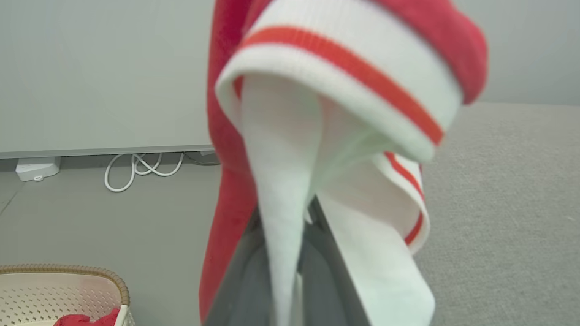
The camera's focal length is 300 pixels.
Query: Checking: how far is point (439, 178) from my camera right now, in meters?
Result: 0.310 meters
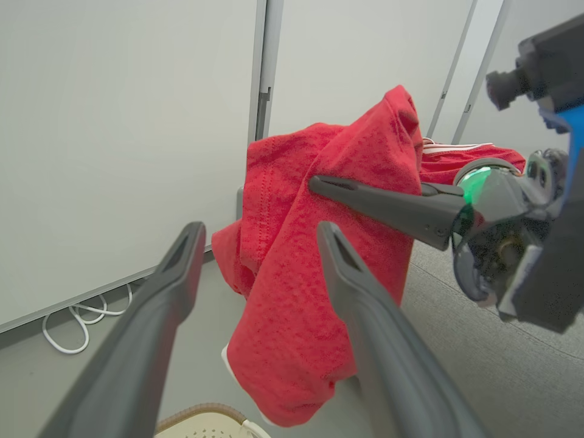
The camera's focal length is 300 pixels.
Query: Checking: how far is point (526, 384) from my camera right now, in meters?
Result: 0.354 meters
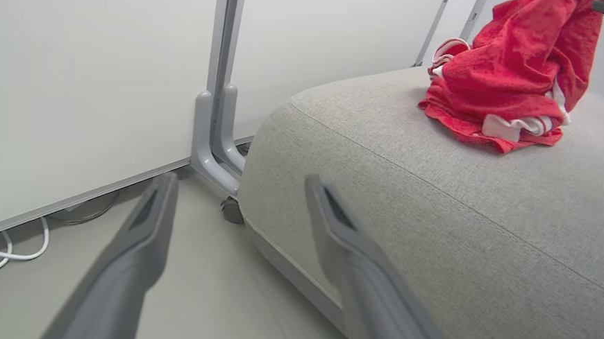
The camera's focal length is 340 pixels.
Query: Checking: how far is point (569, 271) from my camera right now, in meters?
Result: 0.333 meters
